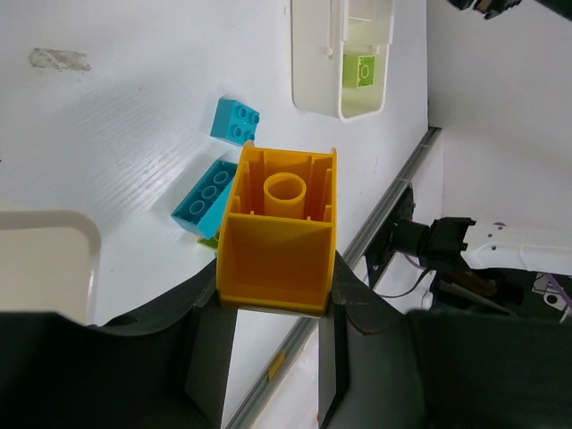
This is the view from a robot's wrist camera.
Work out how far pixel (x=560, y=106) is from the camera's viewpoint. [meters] 0.612m.
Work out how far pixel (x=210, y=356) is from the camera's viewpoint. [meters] 0.097m.
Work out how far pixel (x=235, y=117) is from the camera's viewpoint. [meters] 0.280m.
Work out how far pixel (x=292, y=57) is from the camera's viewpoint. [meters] 0.343m.
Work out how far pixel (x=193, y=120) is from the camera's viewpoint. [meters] 0.272m.
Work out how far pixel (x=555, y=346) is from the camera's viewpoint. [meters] 0.032m.
